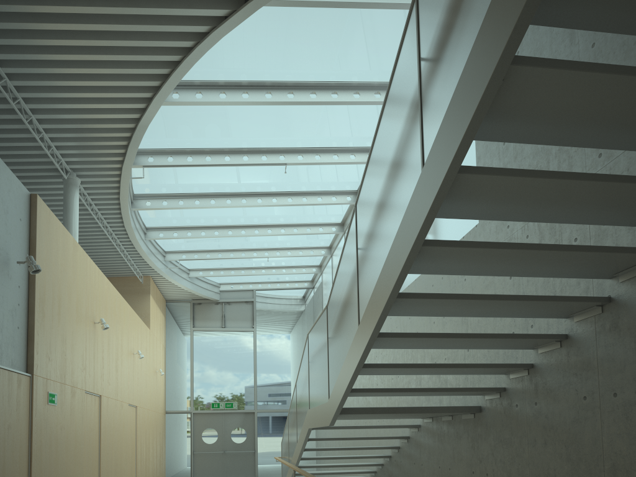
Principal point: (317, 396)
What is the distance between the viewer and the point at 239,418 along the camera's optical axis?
55.1 feet

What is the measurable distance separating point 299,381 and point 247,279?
9.59 meters

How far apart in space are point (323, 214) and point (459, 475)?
7722 millimetres

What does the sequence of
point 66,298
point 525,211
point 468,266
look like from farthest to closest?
point 66,298 → point 468,266 → point 525,211

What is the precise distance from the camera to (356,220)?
408 cm

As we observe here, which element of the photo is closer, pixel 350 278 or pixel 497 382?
pixel 350 278

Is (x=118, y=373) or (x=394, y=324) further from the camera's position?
(x=118, y=373)

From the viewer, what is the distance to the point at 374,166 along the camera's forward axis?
11.6 feet

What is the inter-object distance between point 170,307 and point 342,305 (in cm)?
1312

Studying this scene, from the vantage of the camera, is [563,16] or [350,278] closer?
[563,16]

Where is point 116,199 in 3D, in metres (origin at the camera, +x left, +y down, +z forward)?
(3.43, -3.35, 8.97)

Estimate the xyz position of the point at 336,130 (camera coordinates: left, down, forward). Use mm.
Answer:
(-287, -4162, 8265)

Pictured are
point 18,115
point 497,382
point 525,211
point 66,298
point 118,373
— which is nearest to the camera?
point 525,211

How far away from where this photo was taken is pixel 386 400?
890cm

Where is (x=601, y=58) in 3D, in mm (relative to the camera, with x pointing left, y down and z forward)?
(-1928, -2297, 3588)

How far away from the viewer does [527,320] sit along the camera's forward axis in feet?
14.9

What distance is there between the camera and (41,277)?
240 inches

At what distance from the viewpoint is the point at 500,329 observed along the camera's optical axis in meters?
4.99

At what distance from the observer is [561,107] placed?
215 centimetres

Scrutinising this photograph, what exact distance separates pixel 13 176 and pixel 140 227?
589 centimetres

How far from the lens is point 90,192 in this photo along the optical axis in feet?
28.6

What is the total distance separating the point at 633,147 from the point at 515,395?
8.41 feet

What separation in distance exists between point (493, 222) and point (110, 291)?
22.7 feet
